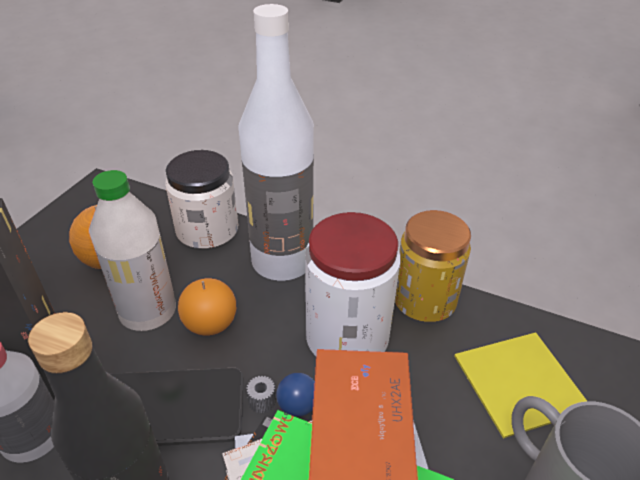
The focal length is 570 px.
From where the camera sits, does the jar near (202, 198) lie nearer than the bottle near (277, 155)? Reply YES or NO.
Answer:
NO
Range to the gear near (261, 394)? Answer in mm. Digits only.
Answer:
534
What's the straight distance from pixel (185, 226) over to the jar near (202, 198)? Answer in mm. Digits only.
Answer:
51
Depth of pixel (364, 266) from the viewer? Answer in mm. Digits only.
Answer:
493
Am I right that pixel (179, 405) is closer to the camera than pixel (2, 184), or not? Reply YES or NO.
Answer:
YES
Calculate the distance from the gear near (261, 394) to pixel (203, 331). Answer in mm. Digits only.
Answer:
98
Answer this for the image: pixel (260, 211) closer to the camera than the ball near (296, 394)? Reply YES or NO.
Answer:
NO
